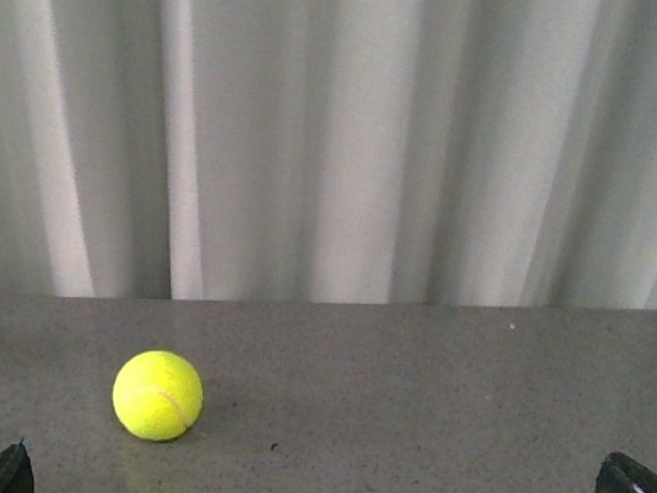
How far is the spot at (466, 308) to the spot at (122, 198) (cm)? 38.0 cm or so.
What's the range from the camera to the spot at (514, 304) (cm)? 75.8 cm or so.
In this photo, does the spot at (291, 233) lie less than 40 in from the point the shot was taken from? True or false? True.
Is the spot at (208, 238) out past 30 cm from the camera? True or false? True.
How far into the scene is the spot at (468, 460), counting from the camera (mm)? Around 514 mm.
